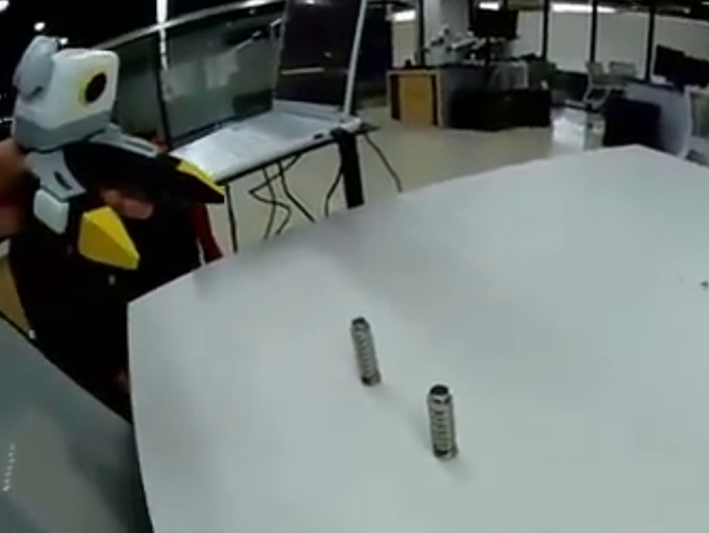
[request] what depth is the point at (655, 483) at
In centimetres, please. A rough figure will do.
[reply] 21
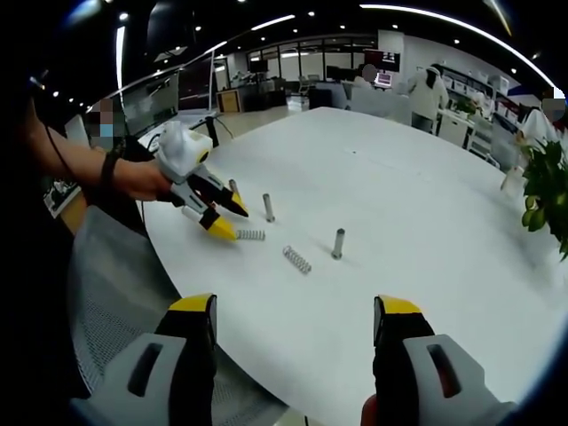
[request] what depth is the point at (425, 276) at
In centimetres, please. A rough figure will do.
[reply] 24
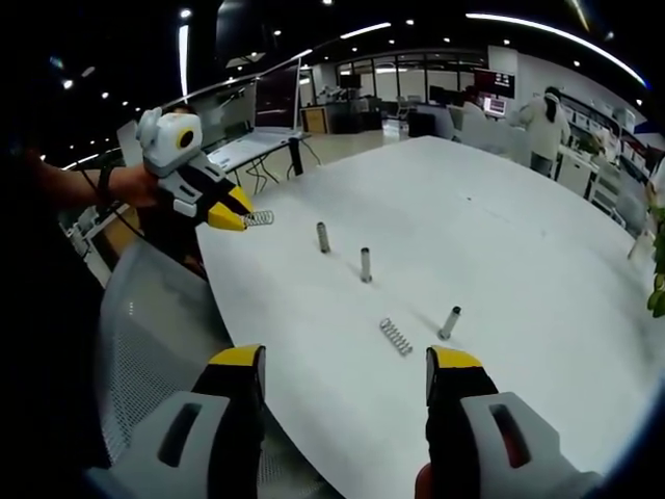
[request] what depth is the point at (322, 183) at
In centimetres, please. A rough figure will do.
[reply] 62
